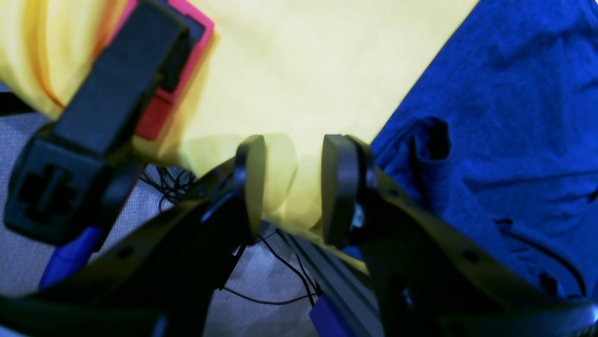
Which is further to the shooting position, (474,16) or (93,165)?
(474,16)

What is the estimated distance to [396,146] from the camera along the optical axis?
154mm

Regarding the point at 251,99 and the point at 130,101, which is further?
the point at 251,99

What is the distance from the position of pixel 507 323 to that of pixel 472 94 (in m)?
0.167

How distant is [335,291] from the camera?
0.424m

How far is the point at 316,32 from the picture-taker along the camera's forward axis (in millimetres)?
133

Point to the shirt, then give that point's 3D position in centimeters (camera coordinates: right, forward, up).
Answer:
(514,117), at (15.8, 18.9, 4.0)

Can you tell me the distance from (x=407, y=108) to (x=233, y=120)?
10.3cm

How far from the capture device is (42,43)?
9.6cm

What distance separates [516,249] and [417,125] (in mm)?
168

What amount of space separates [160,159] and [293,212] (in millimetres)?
73

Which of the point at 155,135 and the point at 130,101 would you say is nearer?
the point at 130,101

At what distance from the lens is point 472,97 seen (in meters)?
0.170

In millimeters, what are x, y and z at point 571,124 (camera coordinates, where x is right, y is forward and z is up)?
(236, 220, 41)

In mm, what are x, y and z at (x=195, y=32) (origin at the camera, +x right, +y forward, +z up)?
(-44, 102, 56)

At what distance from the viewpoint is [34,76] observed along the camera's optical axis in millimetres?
96

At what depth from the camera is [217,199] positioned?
0.081m

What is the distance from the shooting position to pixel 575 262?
0.803 ft
